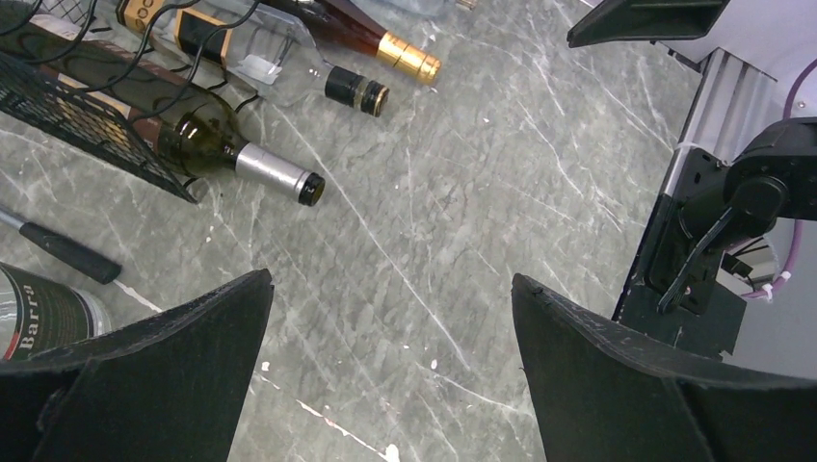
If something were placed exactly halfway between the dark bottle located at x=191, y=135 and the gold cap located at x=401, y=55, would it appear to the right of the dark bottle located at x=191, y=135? yes
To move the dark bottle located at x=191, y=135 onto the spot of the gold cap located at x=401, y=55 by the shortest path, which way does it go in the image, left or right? right
